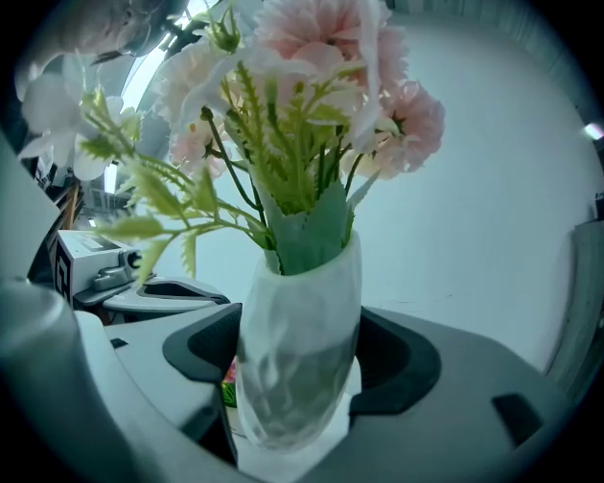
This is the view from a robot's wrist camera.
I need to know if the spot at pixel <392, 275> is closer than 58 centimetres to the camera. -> Yes
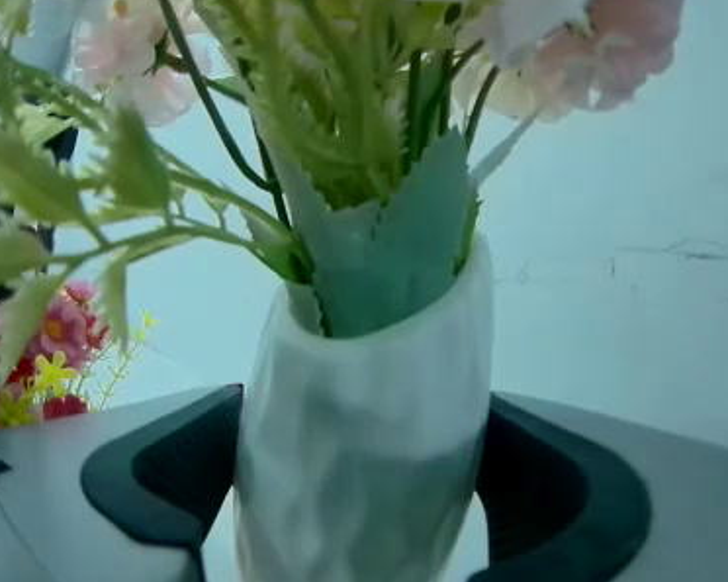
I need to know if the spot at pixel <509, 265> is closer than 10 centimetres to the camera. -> No
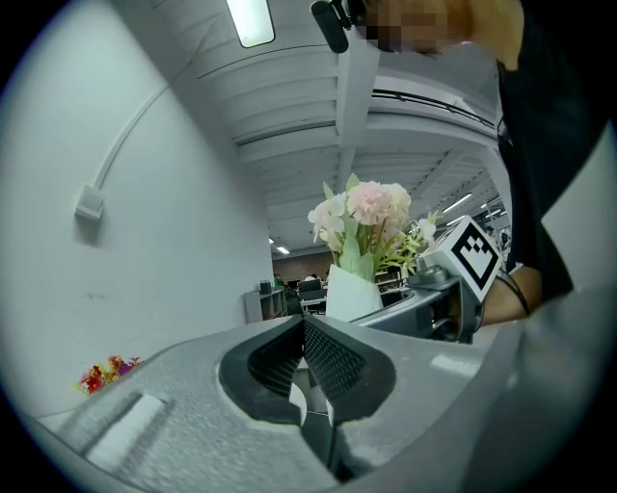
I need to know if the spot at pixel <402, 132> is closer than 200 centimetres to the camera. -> Yes
